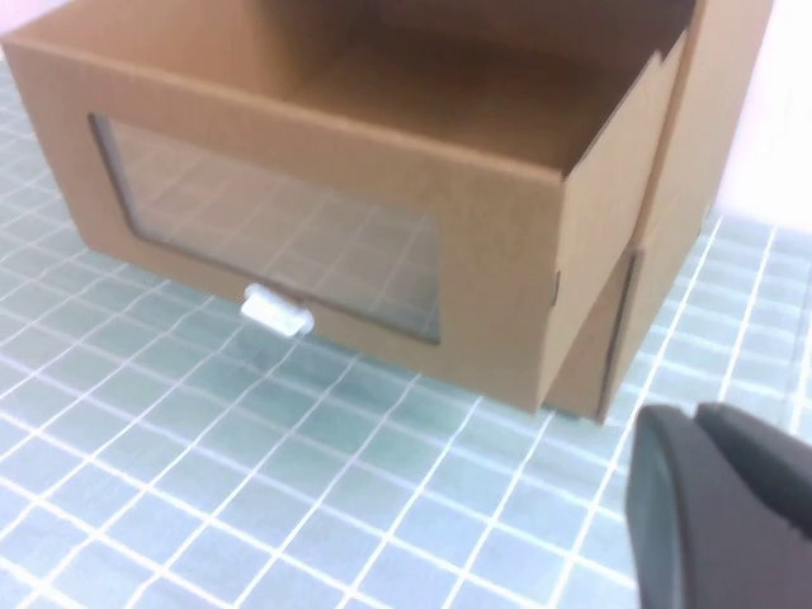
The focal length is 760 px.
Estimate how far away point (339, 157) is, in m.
0.295
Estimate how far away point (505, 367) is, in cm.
32.1
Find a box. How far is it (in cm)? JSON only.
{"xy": [424, 168], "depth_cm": 27.6}
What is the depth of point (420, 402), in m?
0.526
